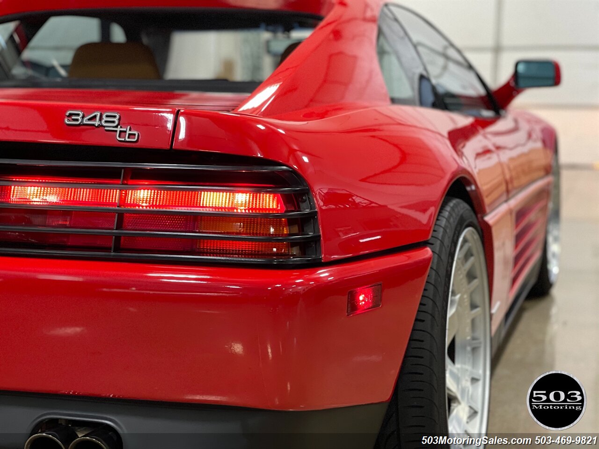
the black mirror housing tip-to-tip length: 0.17 meters
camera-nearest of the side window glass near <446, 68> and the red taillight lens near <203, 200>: the red taillight lens
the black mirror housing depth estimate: 3.78 meters
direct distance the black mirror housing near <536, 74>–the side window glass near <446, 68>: 0.42 meters
